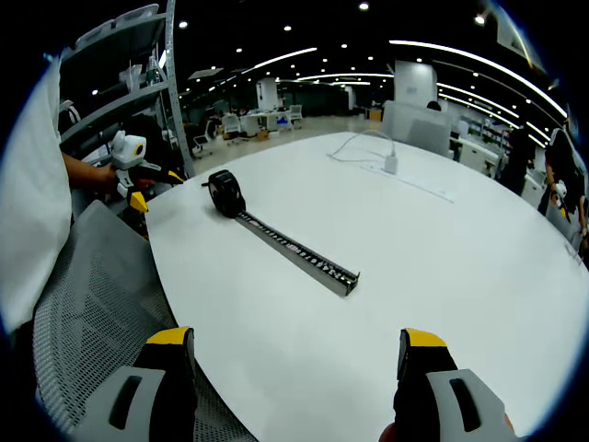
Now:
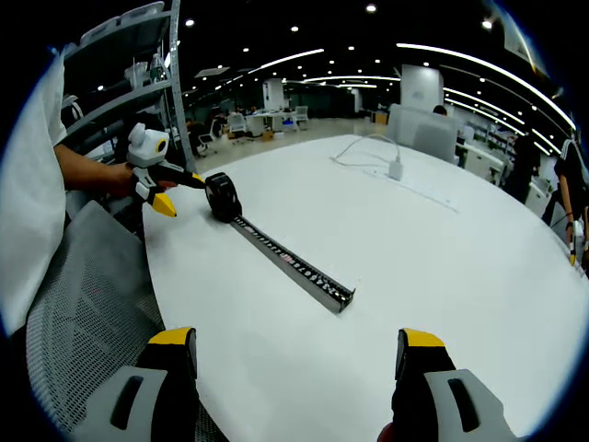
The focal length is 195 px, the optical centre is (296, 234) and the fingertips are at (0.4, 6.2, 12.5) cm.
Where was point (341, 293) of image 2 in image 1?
[346, 277]
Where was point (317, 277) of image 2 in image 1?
[322, 264]
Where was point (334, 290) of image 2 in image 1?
[340, 275]
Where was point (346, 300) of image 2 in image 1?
[352, 283]
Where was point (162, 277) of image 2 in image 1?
[169, 272]
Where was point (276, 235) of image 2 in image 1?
[281, 227]
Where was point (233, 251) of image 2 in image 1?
[237, 245]
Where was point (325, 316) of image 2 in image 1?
[331, 300]
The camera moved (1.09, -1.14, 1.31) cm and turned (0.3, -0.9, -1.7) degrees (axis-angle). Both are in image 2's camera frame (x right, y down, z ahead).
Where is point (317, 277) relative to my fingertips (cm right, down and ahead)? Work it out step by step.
Same point in image 1: (322, 264)
Lens distortion: small
Corrected for the turn = (322, 264) rotated by (-0.3, 0.9, 1.7) degrees = (324, 266)
Parallax in y = 266 - 277 = -11 px
Pixels from centre = 266 - 234 = 32 px
Depth = (focal length × move down - pixels from centre × move ahead) / parallax = (195 × (-1.14) - 32 × 1.31) / (-11) = (-222.3 - 41.92) / (-11) = -264.22 / (-11) = 24.0 cm
Right of the camera = (x - centre x) × depth / focal length = (317 - 296) × 24.0 / 195 = 2.6 cm
Down from the camera = (y - centre y) × depth / focal length = (277 - 234) × 24.0 / 195 = 5.3 cm
From the fingertips = (right, down, depth) - fingertips = (2.6, 5.3, 24.0) - (0.4, 6.2, 12.5) = (2.2, -0.9, 11.5) cm
Between the fingers? no
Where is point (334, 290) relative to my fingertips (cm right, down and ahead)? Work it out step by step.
Same point in image 1: (340, 275)
Lens distortion: too large to triangulate
Depth by eye ≈ 21.1 cm
Right of the camera ≈ 4.3 cm
Down from the camera ≈ 6.3 cm
From the fingertips = (right, down, depth) - fingertips = (4.3, 6.3, 21.1) - (0.4, 6.2, 12.5) = (3.9, 0.1, 8.6) cm
Between the fingers? no
